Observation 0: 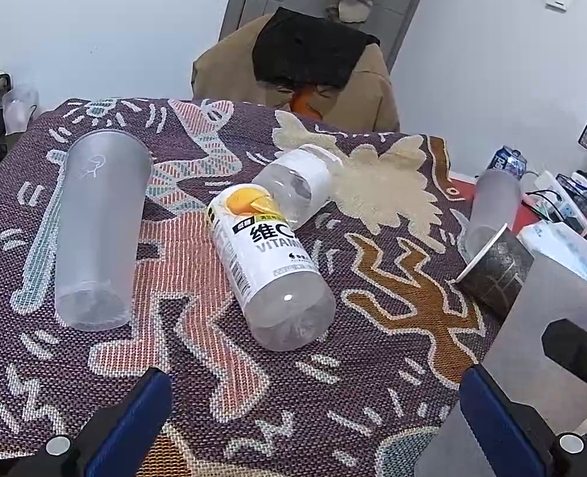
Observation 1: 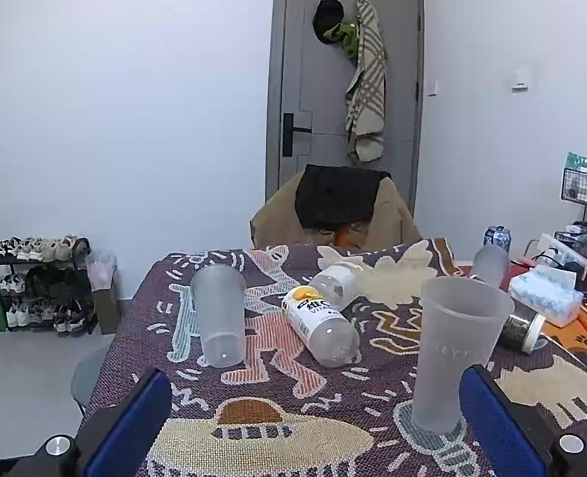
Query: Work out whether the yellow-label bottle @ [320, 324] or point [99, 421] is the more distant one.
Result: the yellow-label bottle @ [320, 324]
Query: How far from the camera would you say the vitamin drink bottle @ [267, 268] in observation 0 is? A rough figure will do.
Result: 24 centimeters
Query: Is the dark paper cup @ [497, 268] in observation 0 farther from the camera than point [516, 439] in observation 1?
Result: yes
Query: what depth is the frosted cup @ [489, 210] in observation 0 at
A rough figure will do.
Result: 46 centimeters
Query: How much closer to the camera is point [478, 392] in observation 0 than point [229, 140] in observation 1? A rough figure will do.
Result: 181 centimeters
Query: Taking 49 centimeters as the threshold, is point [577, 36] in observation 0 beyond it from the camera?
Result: yes
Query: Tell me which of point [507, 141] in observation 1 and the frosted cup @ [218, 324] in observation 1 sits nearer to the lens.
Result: the frosted cup @ [218, 324] in observation 1
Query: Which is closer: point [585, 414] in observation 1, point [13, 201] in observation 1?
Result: point [585, 414] in observation 1
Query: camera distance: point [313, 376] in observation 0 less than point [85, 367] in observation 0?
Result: no
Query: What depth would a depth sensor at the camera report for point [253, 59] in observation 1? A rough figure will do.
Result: 179 centimeters
